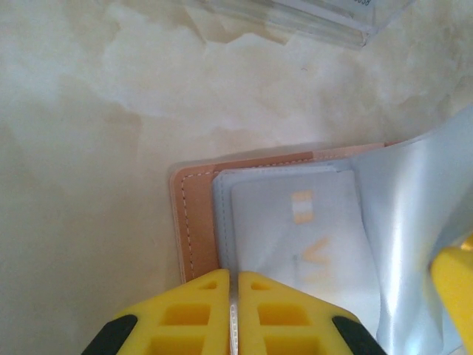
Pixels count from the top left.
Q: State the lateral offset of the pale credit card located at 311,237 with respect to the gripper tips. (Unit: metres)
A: right: 0.029 m
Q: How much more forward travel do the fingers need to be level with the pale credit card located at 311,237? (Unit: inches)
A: approximately 0.7 in
